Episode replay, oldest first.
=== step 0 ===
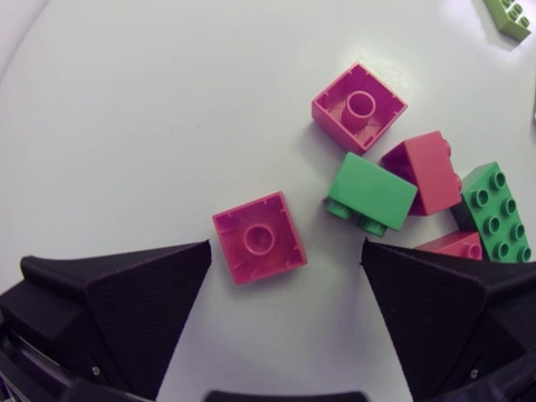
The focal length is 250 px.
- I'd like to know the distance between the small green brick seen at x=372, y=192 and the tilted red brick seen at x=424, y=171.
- 2.4cm
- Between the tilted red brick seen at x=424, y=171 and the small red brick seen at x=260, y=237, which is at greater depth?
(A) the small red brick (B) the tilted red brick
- A
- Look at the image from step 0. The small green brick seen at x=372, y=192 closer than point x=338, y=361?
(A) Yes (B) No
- A
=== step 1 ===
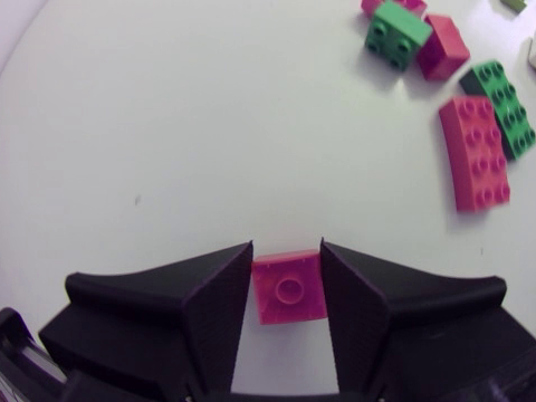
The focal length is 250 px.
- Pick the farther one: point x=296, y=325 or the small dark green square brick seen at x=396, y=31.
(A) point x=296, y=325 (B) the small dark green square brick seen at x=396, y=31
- A
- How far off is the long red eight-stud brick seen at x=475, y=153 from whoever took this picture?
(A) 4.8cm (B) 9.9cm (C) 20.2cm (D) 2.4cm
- B
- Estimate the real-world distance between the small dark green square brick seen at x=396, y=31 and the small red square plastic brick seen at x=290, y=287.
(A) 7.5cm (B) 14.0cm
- B
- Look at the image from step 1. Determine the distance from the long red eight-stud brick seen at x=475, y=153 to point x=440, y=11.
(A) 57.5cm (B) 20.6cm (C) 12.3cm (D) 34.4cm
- C
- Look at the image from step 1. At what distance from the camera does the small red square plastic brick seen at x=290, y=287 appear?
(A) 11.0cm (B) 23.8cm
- A
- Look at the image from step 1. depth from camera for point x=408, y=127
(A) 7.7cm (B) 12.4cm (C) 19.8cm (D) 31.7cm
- B
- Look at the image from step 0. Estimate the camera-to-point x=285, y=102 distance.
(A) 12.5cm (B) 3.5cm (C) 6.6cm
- A
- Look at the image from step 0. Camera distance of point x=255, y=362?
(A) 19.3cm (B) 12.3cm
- B
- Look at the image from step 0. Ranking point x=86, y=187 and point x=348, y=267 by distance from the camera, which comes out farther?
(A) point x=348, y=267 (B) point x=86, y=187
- B
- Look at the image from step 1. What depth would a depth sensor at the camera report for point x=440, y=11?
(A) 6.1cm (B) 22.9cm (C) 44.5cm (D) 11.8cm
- D
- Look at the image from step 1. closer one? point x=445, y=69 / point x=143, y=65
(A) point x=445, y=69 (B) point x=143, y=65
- A
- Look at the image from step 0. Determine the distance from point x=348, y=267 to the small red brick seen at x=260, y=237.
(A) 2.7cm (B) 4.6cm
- B
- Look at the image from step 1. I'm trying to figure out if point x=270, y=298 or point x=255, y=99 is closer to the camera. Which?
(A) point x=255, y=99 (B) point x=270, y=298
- B
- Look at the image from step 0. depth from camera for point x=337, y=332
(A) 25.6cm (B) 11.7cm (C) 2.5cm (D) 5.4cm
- B
